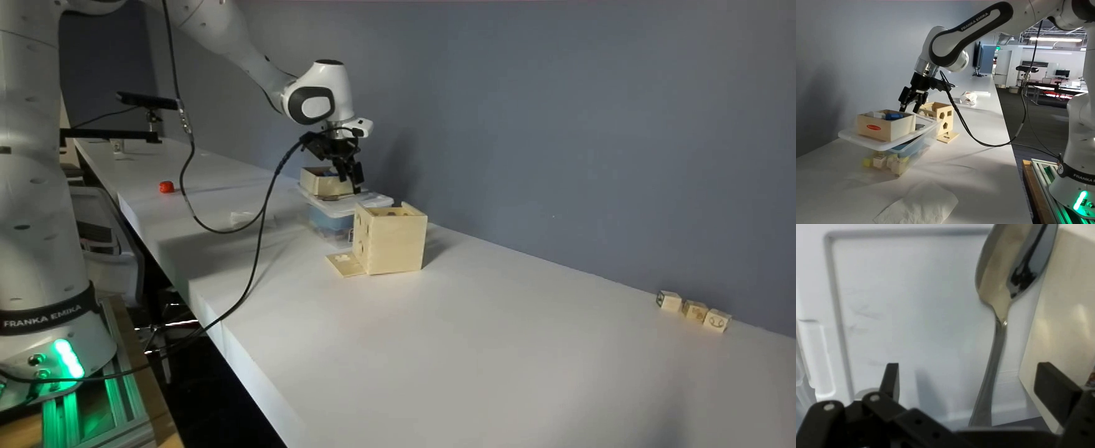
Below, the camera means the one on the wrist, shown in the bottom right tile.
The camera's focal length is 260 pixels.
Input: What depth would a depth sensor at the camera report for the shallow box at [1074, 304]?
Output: The depth is 157 millimetres.
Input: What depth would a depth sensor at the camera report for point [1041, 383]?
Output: I'd say 158 millimetres.
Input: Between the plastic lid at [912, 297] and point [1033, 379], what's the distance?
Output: Estimated: 121 millimetres.
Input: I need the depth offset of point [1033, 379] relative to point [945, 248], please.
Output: 61 millimetres more distance.
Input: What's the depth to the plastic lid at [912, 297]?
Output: Its depth is about 165 millimetres.
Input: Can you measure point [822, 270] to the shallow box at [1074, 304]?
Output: Around 147 millimetres.
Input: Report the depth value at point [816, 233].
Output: Roughly 129 millimetres.
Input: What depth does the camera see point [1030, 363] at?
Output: It's about 215 millimetres away.
